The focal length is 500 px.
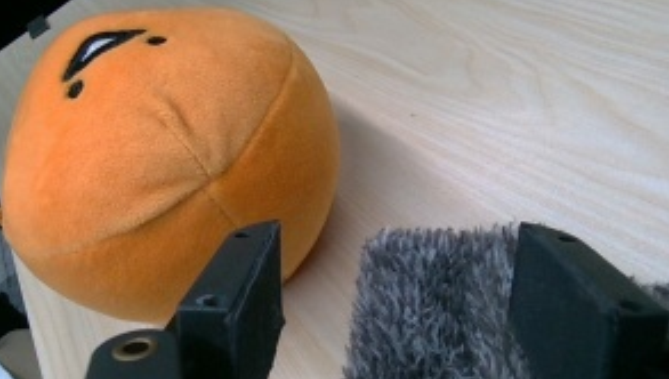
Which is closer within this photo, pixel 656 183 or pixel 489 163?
pixel 656 183

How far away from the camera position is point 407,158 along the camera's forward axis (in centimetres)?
21.9

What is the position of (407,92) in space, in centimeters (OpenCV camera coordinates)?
(3.6, -4.7, 24.6)

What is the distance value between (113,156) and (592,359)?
0.399ft

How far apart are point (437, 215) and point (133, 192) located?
0.365 feet

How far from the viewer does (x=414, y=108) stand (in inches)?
9.35

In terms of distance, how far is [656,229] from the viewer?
0.513ft

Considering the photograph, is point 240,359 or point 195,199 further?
point 195,199

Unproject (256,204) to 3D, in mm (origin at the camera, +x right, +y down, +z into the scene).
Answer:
(-23, 5, 149)

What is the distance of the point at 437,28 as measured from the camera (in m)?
0.269

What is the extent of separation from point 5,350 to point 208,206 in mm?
326

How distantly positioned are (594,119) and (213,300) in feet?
0.575

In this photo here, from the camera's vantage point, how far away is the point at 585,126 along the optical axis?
0.192 meters

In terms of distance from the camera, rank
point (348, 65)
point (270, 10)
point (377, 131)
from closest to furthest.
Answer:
point (377, 131), point (348, 65), point (270, 10)

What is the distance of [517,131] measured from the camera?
20.4 centimetres

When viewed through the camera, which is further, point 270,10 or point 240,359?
point 270,10

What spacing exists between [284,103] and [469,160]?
0.288ft

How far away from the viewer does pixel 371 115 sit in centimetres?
24.6

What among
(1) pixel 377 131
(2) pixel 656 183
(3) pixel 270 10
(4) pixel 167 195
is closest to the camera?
(4) pixel 167 195

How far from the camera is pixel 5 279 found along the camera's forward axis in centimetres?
145.6

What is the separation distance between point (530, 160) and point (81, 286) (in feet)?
0.537

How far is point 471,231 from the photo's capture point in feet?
0.574

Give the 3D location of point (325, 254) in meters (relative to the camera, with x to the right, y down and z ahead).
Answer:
(-0.004, 0.027, 0.203)
